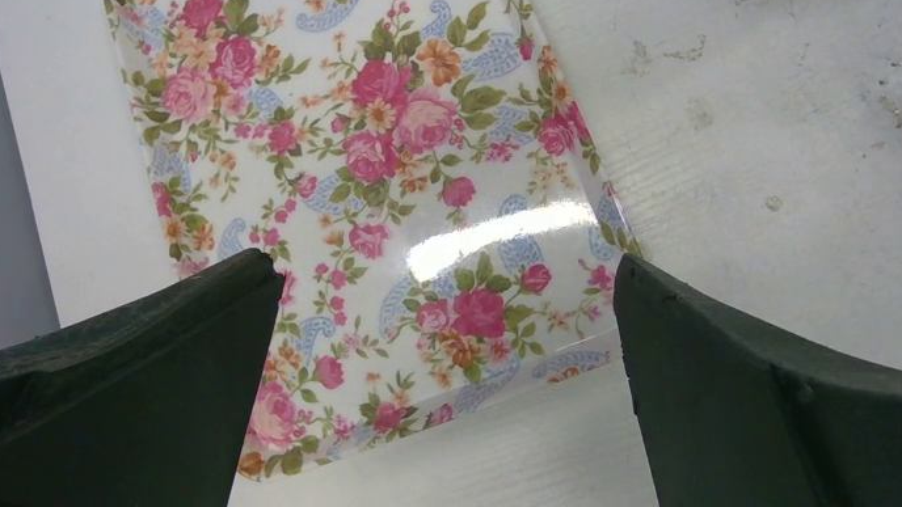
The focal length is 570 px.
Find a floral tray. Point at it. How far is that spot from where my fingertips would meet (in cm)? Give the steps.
Where the fingertips would meet: pixel (439, 264), depth ≈ 14.9 cm
Floral tray: pixel (367, 143), depth ≈ 28.4 cm
Ahead = object depth − fingertip depth = 28.4 − 14.9 = 13.5 cm
Right of the fingertips ≈ -4.1 cm
Down from the fingertips ≈ -4.5 cm
Total distance = √(ahead² + right² + down²) = √(13.5² + (-4.1)² + (-4.5)²) = 14.8 cm
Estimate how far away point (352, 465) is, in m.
0.27
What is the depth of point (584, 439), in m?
0.24
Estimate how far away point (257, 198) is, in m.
0.29
